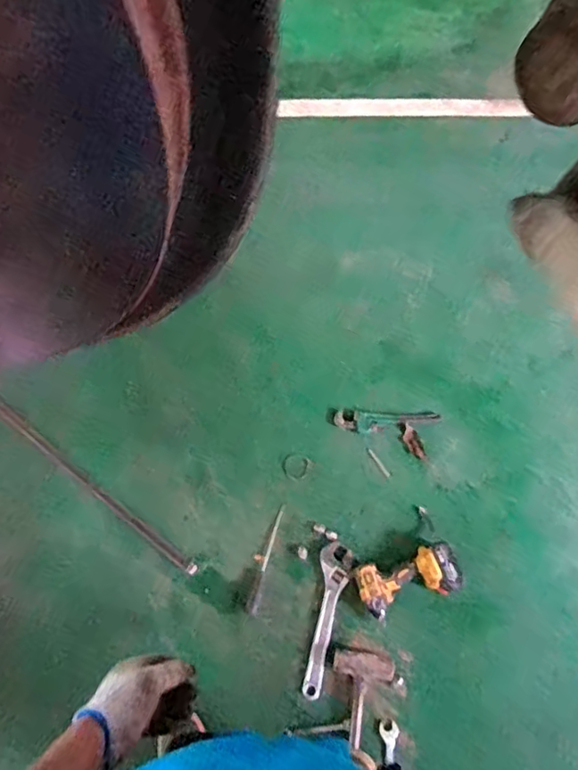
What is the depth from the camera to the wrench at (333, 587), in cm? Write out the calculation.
Opposite edges: (337, 538), (316, 699)
Real span across the line of sight: about 39.8 cm
Span in the image = sqrt((337 - 316)^2 + (699 - 538)^2) = 162 px
Focal length: about 590 px
Distance from the camera = focal length * real span / span in the image = 590 * 39.8 / 162 = 145.0 cm
